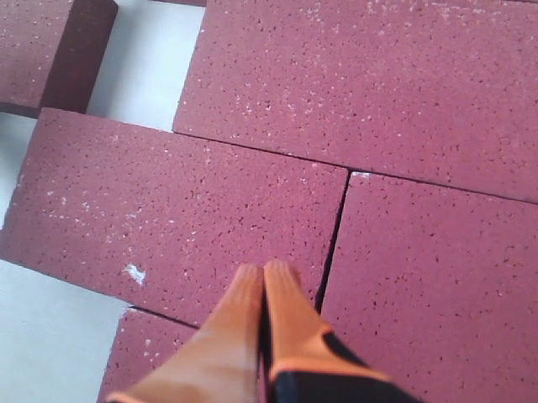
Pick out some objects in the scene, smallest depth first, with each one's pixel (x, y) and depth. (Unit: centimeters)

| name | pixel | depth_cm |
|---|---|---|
| red brick | [435, 288] | 23.3 |
| red brick | [442, 92] | 25.1 |
| red brick | [143, 342] | 26.4 |
| red brick | [154, 220] | 28.5 |
| red brick | [52, 51] | 33.4 |

